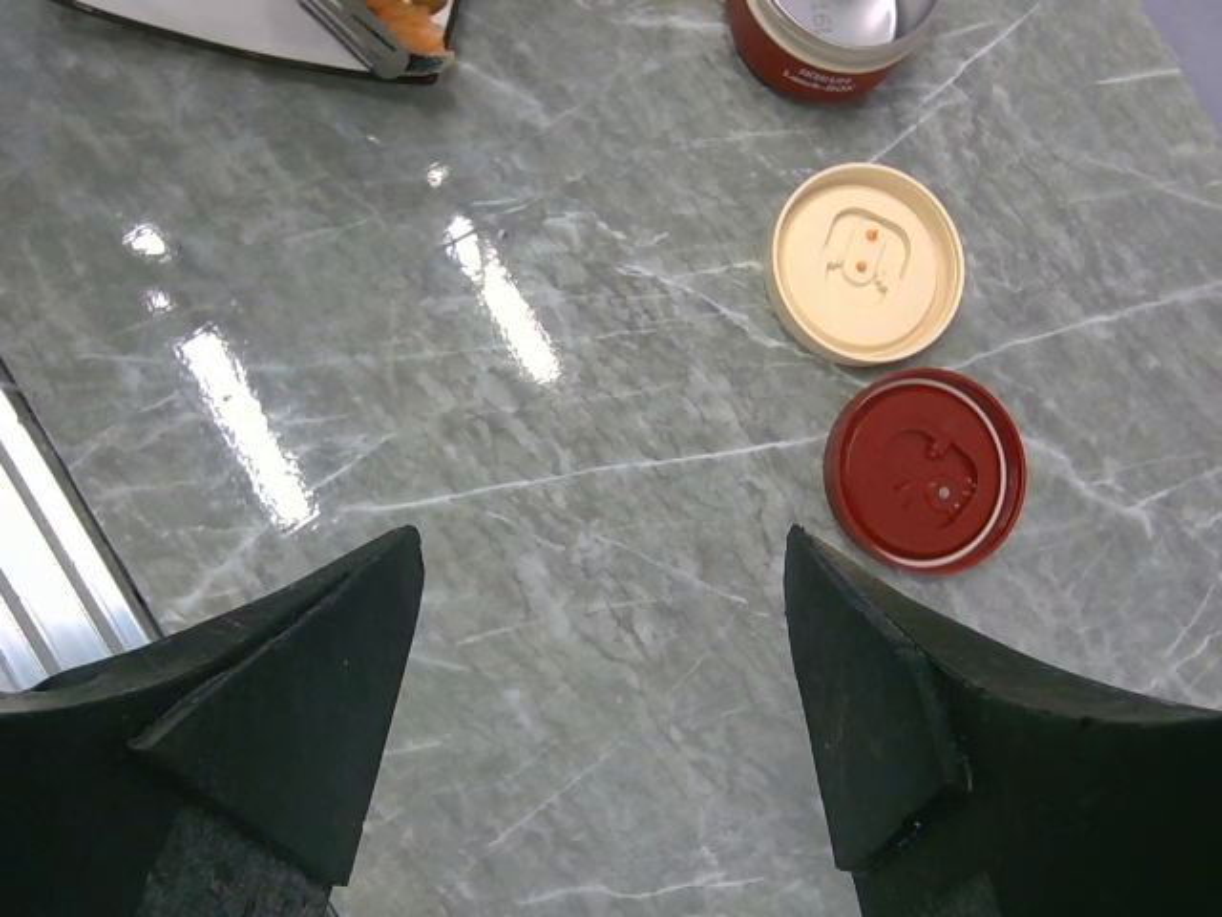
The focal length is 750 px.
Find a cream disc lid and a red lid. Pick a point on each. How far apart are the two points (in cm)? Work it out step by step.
Cream disc lid: at (863, 272), depth ≈ 44.2 cm
Red lid: at (923, 459), depth ≈ 43.7 cm
Difference across the image ≈ 11.5 cm
Depth difference = 44.2 - 43.7 = 0.5 cm
Total distance = √(difference across the image² + depth difference²) = √(11.5² + 0.5²) = 11.5 cm
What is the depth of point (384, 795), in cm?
38.7
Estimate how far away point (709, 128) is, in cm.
44.2
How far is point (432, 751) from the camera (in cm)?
39.1
